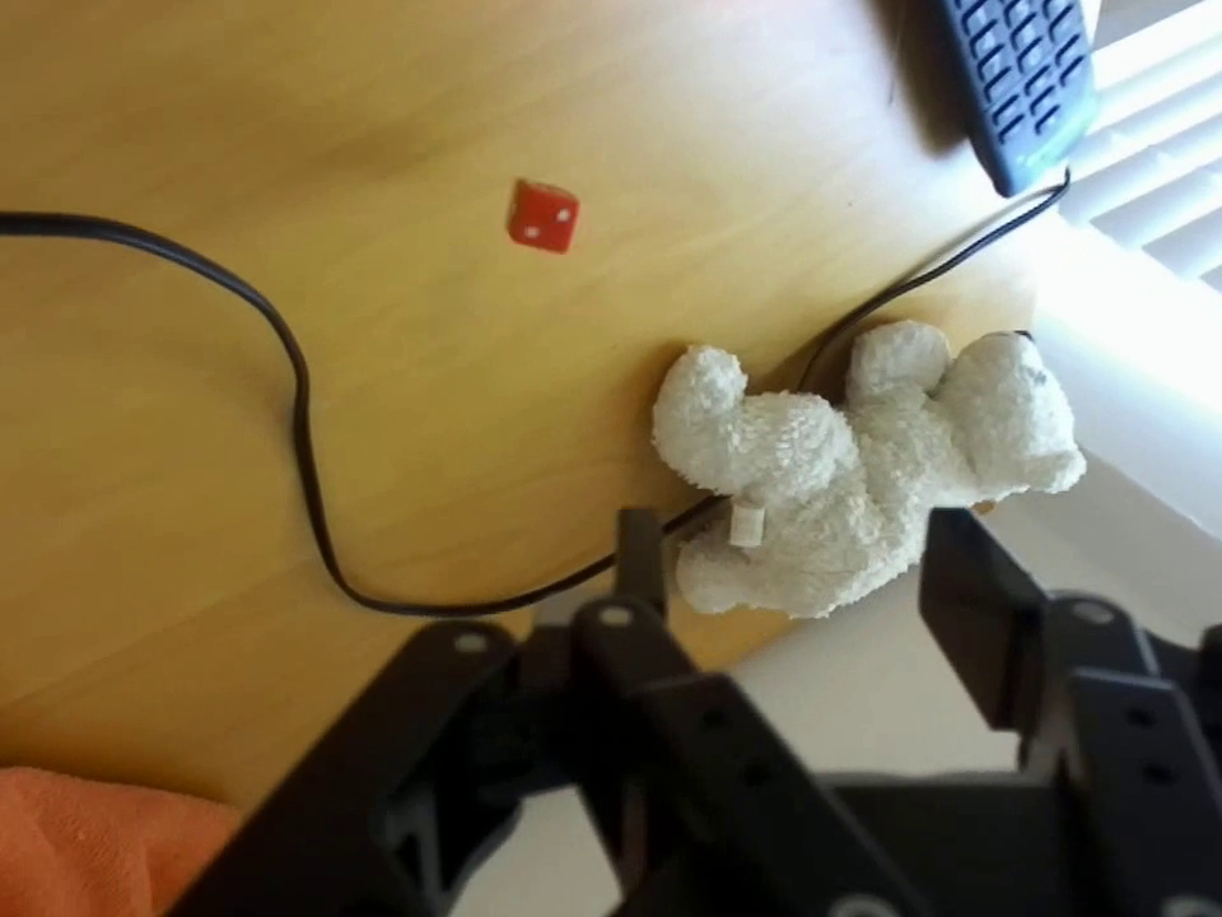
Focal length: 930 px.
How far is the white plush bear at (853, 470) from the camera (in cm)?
40.1
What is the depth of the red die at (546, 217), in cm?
31.0
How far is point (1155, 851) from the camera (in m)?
0.075
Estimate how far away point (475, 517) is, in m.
0.366
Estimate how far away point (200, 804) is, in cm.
35.8
